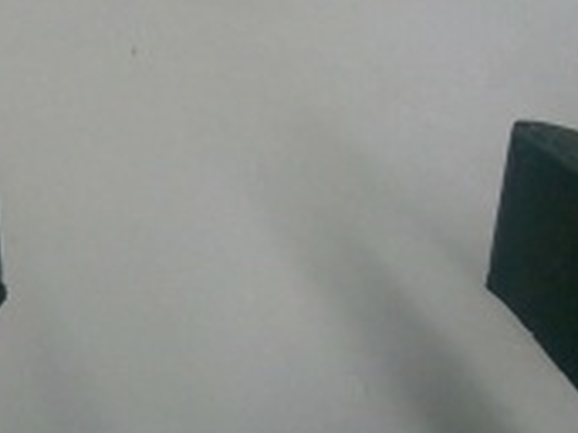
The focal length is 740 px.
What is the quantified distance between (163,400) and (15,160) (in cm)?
8.2

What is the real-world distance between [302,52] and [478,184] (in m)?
0.056

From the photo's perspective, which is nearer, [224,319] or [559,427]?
[559,427]

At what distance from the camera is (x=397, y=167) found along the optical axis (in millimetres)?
169

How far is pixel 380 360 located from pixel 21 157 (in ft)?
0.362

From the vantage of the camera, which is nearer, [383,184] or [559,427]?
[559,427]

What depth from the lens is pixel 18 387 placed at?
16.7cm

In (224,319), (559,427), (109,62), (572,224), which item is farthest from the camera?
(109,62)

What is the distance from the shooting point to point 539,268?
10.1 centimetres

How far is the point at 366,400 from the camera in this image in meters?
0.150

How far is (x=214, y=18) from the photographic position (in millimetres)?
199

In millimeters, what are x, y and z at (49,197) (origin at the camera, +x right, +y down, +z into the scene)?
(-63, -5, 187)

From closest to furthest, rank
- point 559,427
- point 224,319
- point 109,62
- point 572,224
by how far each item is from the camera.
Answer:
point 572,224 → point 559,427 → point 224,319 → point 109,62

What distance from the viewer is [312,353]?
0.512 ft

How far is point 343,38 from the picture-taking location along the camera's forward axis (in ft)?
0.613

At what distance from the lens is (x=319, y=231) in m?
0.167

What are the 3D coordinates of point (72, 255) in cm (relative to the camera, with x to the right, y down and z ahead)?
(-5.4, 1.0, 17.8)

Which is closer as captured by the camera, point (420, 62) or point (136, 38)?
point (420, 62)

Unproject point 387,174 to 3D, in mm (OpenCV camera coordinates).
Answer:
(21, -10, 169)

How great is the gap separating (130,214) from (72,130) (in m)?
0.034

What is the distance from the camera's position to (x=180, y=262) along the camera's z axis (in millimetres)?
171
